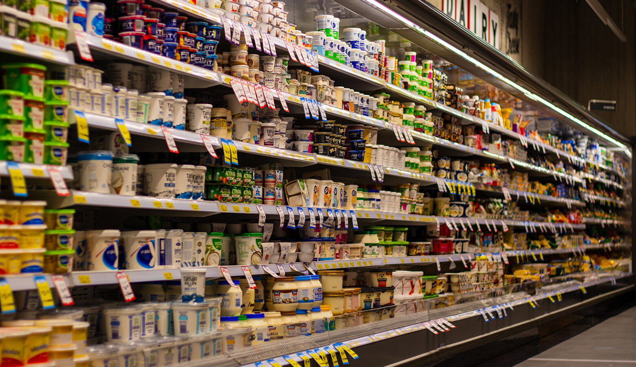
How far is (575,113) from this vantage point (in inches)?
341

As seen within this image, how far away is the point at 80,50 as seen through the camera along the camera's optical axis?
7.71ft

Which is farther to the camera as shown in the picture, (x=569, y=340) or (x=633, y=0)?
(x=633, y=0)

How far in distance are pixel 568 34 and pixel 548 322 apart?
408 centimetres

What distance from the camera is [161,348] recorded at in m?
2.51

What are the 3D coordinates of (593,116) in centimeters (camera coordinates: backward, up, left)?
(-919, 94, -386)

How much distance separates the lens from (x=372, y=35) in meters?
5.06

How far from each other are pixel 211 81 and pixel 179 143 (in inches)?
14.2

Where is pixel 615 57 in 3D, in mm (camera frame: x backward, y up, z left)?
(-10781, 2064, -4875)

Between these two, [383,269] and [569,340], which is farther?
[569,340]

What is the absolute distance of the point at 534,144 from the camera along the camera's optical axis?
766 centimetres

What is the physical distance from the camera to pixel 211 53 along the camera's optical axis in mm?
3127

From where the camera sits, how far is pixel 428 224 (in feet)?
18.3

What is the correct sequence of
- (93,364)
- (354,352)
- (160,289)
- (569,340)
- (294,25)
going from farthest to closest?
(569,340) > (294,25) > (354,352) > (160,289) > (93,364)

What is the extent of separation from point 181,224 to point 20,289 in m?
1.18

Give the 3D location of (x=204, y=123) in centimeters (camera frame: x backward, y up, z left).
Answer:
(-311, 28, 54)

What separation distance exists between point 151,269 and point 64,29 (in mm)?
1008

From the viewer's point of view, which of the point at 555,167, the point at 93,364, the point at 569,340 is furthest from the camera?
the point at 555,167

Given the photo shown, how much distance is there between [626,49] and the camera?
1104 cm

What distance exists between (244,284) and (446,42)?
2859 mm

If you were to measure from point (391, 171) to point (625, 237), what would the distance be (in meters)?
9.18

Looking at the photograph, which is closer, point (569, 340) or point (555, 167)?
point (569, 340)

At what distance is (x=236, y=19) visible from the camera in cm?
333
